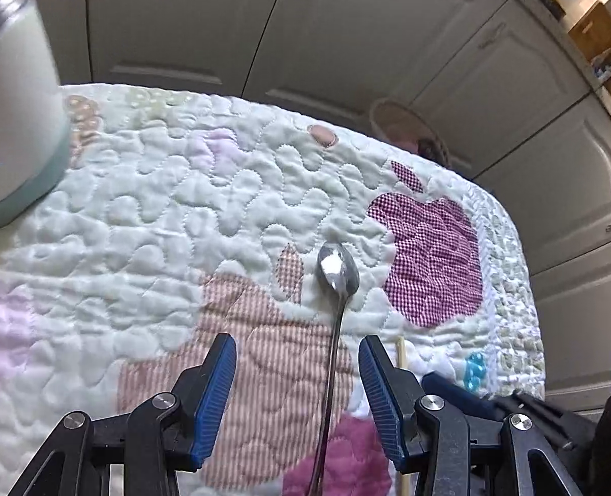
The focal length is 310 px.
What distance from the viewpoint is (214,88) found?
0.78 meters

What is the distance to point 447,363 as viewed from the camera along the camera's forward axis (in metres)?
0.21

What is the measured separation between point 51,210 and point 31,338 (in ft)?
0.25

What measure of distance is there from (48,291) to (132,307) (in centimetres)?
5.3

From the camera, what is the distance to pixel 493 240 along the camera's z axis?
0.29m

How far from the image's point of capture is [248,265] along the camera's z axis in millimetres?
178

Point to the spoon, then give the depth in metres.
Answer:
(334, 343), 0.179 metres

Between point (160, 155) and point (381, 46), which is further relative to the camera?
point (381, 46)

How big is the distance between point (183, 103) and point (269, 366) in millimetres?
191

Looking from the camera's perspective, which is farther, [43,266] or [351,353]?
[351,353]

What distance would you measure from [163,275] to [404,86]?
2.768ft

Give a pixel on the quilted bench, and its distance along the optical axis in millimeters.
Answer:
[107, 252], 148 millimeters

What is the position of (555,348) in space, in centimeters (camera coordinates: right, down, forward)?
(76.8, 28.7, 69.4)

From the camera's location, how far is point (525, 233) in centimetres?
87.8

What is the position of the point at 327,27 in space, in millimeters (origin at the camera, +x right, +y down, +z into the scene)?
(56, -523, 606)

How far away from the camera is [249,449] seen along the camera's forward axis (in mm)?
139

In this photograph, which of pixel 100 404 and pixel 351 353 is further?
pixel 351 353

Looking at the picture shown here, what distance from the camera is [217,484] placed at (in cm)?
12.4

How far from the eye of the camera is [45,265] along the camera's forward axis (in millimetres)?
131
